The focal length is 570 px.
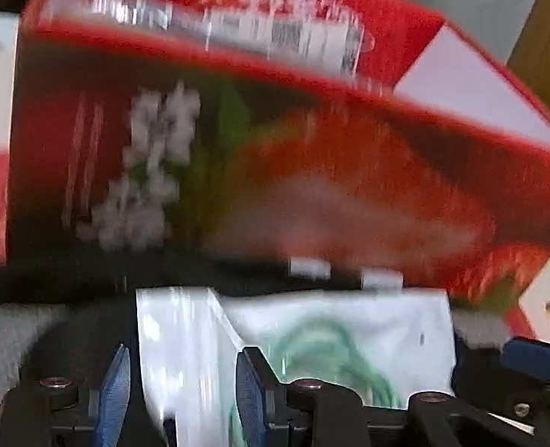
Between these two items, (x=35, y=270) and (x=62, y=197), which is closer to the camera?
(x=35, y=270)

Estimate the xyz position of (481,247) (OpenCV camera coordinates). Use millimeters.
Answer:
(111, 13, 288)

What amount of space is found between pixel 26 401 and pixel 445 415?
7.0 centimetres

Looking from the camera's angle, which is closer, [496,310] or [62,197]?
[62,197]

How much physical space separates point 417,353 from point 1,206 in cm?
22.7

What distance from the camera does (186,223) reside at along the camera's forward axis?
0.245m

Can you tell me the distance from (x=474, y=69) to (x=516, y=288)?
167 mm

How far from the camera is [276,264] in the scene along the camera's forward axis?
0.823 feet

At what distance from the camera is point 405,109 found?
225 mm

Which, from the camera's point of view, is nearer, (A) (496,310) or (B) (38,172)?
(B) (38,172)

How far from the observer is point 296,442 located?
98mm

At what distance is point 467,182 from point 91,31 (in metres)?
0.178

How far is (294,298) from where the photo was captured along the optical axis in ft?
0.771

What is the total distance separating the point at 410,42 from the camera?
17.34 inches

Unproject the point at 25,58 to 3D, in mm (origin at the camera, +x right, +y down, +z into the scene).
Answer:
(-88, -60, 183)

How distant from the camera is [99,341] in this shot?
192 mm

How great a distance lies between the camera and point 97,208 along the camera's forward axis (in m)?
0.231

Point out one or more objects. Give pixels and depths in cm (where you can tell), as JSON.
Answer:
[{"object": "red strawberry box", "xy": [267, 169], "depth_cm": 23.3}, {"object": "clear packet", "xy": [312, 358]}]
